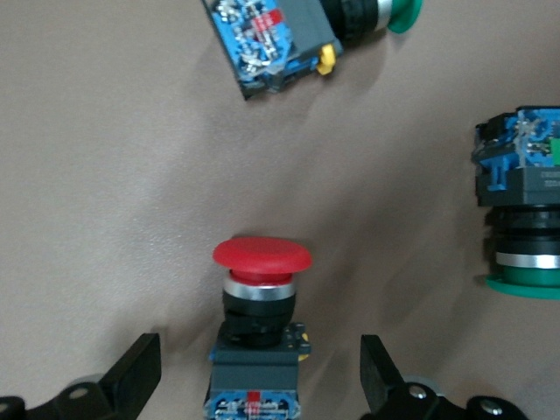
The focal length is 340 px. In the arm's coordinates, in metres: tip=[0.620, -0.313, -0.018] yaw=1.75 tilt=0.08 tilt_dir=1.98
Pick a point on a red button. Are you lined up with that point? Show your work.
Red button: pixel (262, 325)
Going straight down, the gripper lands at: (261, 342)
Error right in the image ~ 0.000 m
Error up in the image ~ 0.023 m
Image right, in the arm's axes = (cos(yaw), sin(yaw)) = (cos(1.75), sin(1.75)) = (-0.178, 0.984)
Image up, in the arm's axes = (-sin(yaw), cos(yaw)) = (-0.984, -0.178)
Move = error right * image right + error up * image up = 0.000 * (-0.178, 0.984) + 0.023 * (-0.984, -0.178) = (-0.023, -0.004) m
Target = tip + move = (0.620, -0.313) + (-0.023, -0.004) = (0.597, -0.317) m
Distance to move = sqrt((-0.023)**2 + (-0.004)**2) = 0.023 m
Lined up (within 0.02 m)? 0.023 >= 0.02, so no
